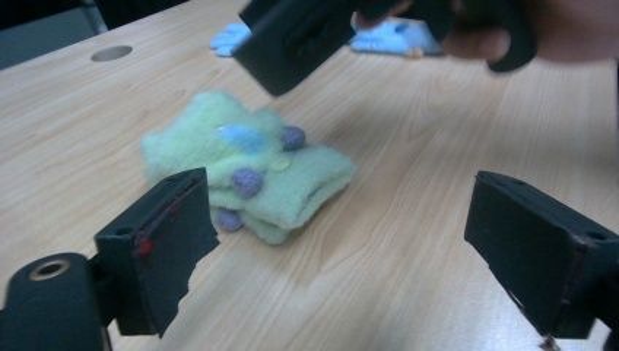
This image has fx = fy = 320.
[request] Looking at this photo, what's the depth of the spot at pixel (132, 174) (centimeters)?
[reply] About 22.8 centimeters.
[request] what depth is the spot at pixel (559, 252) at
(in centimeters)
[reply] About 6.5 centimeters.
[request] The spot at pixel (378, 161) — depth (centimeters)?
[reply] About 22.2 centimeters.
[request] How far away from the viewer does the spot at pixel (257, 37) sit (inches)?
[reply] About 4.3 inches.
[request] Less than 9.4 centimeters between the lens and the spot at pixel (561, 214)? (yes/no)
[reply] Yes.
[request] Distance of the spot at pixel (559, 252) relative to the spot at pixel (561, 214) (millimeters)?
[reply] About 10 millimeters.
